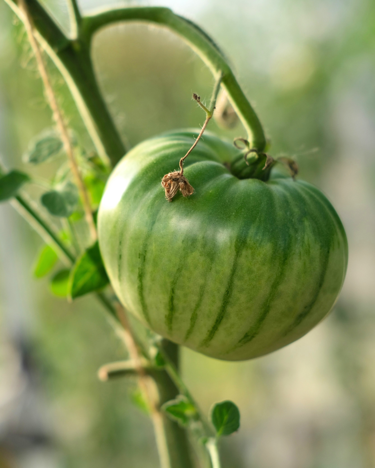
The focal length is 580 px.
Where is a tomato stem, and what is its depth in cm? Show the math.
Pixel: (195, 44)
Edge pixels: (101, 9), (264, 136)
Size in pixels = sqrt((264 - 101)^2 + (136 - 9)^2) = 207 px
Real size: about 6.7 cm
Depth = focal length * real size / size in pixels = 580 * 6.7 / 207 = 18.8 cm
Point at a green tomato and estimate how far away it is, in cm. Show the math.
Pixel: (219, 248)
Edge pixels: (103, 196), (334, 303)
Size in pixels = sqrt((334 - 103)^2 + (303 - 196)^2) = 255 px
Real size: about 8.0 cm
Depth = focal length * real size / size in pixels = 580 * 8.0 / 255 = 18.2 cm
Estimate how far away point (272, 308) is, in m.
0.181
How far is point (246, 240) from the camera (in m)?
0.177
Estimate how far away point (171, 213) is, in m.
0.179
